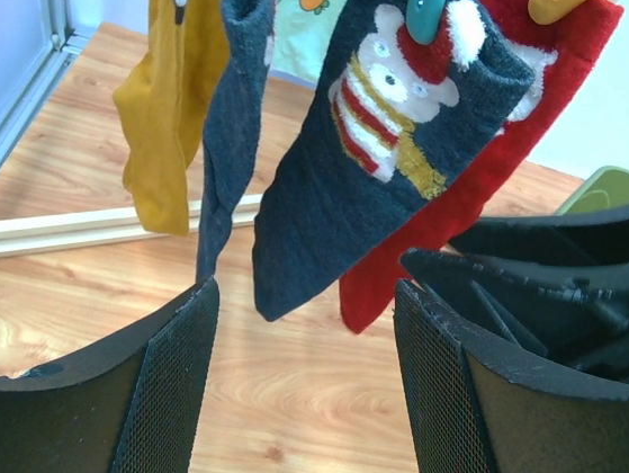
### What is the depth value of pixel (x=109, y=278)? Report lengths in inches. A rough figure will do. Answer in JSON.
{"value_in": 18}

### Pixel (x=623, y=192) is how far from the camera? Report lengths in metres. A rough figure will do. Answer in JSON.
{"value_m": 0.63}

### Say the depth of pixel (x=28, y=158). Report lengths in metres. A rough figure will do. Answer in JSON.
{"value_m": 0.50}

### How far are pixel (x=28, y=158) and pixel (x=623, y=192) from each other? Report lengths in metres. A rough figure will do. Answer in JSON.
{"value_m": 0.79}

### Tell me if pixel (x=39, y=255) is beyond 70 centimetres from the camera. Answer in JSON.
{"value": false}

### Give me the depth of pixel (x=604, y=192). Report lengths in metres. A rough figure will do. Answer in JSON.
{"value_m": 0.64}

